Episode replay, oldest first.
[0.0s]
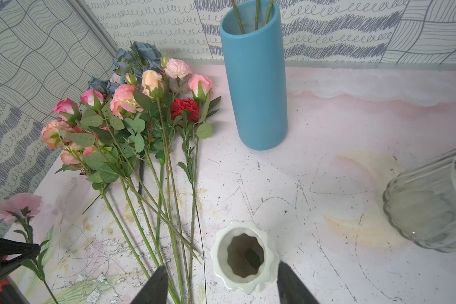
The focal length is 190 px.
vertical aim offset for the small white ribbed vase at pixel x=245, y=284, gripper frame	0.05 metres down.
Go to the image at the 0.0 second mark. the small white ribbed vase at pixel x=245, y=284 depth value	0.15 metres.
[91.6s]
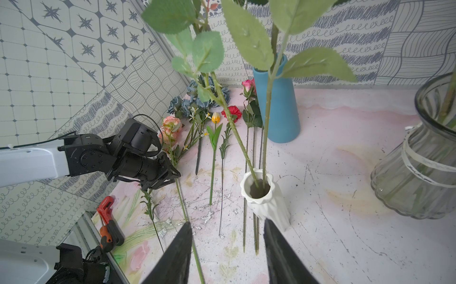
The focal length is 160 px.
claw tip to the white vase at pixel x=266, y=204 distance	0.15 metres.
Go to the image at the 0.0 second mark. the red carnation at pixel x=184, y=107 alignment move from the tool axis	0.08 metres left and 0.01 metres up.
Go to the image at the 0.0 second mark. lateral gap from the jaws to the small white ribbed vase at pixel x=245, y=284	0.02 metres right.
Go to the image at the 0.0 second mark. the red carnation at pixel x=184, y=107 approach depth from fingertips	0.37 metres.
